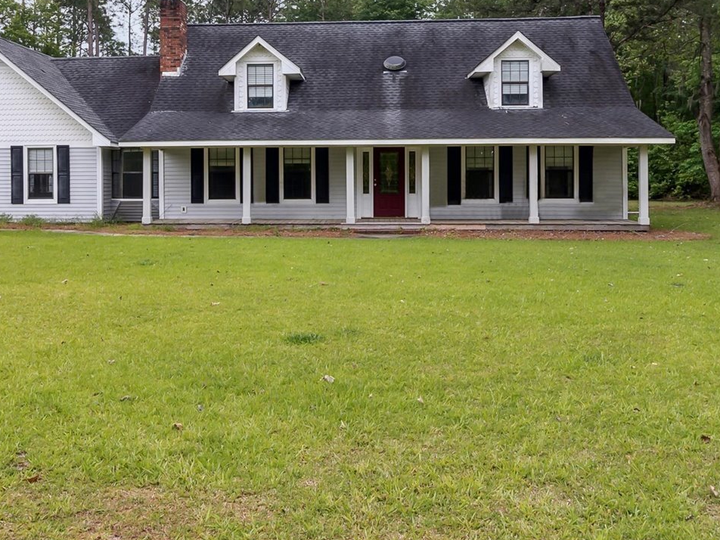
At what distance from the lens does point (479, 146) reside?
20.6 metres

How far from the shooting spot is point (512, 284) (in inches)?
394

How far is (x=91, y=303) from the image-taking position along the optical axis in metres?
8.12

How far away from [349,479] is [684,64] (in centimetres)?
3387

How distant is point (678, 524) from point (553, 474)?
0.64 m

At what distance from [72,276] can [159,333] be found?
430 cm

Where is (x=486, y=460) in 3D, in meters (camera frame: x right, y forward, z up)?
(0.69, 4.07, -1.06)

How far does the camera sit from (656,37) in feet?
101

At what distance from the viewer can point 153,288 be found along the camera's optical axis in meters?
9.24

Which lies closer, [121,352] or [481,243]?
[121,352]

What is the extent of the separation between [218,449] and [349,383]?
1490mm

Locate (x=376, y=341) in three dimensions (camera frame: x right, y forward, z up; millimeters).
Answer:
(123, 6649, -652)

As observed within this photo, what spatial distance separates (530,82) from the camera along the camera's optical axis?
68.3 feet

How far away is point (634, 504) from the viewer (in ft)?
11.9

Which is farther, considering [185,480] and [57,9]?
[57,9]

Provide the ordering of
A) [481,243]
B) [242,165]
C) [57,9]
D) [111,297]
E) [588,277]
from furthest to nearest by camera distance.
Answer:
[57,9], [242,165], [481,243], [588,277], [111,297]

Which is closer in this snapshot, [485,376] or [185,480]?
[185,480]

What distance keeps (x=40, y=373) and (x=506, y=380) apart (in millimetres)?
3652

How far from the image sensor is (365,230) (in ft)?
61.8

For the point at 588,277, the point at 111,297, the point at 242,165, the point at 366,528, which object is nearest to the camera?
the point at 366,528

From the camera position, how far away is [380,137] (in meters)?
19.2

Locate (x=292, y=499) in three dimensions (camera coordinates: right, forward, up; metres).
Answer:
(-0.36, 3.55, -1.14)

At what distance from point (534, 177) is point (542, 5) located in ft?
43.7
